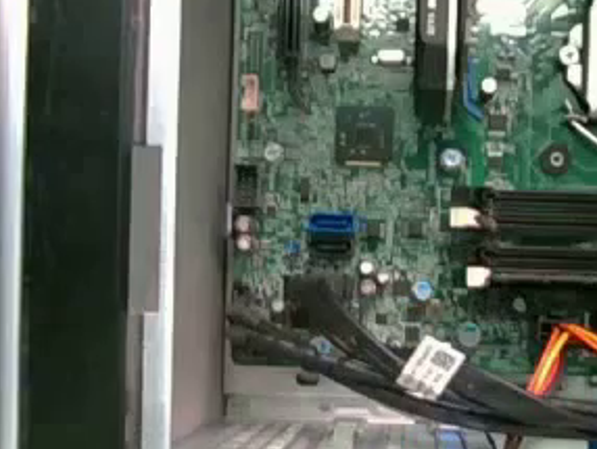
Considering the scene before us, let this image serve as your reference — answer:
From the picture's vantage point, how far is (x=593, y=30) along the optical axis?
1.005 ft

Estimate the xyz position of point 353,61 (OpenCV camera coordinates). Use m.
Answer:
(0.021, -0.060, 0.318)

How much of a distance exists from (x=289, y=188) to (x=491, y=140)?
77 millimetres

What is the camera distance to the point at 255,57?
1.076 feet

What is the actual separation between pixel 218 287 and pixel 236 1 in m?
0.109

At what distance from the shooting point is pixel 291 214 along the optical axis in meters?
0.314

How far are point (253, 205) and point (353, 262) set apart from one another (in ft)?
0.139

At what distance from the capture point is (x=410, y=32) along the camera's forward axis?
12.33 inches

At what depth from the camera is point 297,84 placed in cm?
32.3

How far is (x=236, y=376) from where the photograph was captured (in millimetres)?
311

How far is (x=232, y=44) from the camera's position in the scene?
1.065 ft

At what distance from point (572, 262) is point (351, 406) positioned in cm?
9.6

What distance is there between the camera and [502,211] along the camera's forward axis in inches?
11.52

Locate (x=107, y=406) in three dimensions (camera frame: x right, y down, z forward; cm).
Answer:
(-3.5, 3.4, 15.6)

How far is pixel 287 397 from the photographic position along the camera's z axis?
1.007 feet

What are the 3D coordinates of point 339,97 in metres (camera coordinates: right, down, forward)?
(0.016, -0.047, 0.319)

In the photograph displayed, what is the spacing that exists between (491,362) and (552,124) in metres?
0.091
